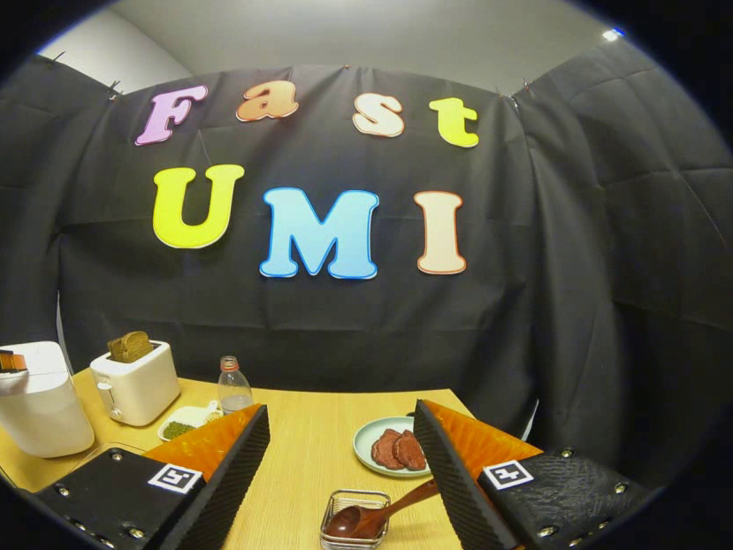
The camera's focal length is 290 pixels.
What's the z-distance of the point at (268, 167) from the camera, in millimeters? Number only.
890
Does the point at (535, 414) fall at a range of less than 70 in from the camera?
Yes
